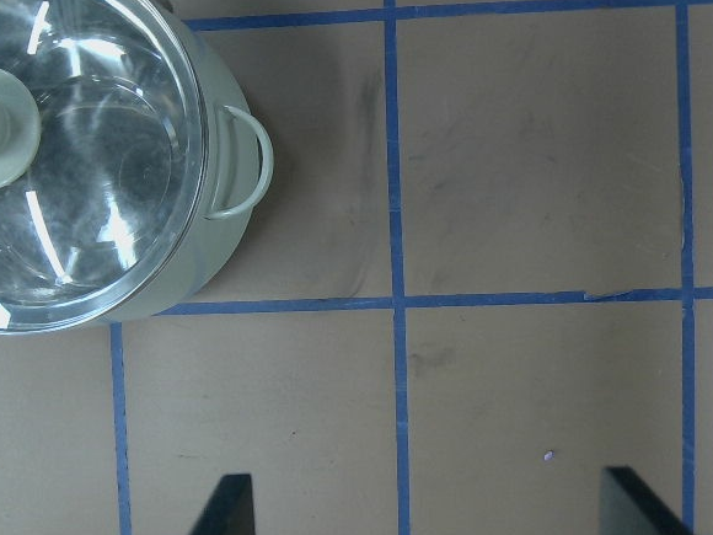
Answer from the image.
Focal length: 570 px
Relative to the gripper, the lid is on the left.
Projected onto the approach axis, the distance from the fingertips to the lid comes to 26.3 centimetres.
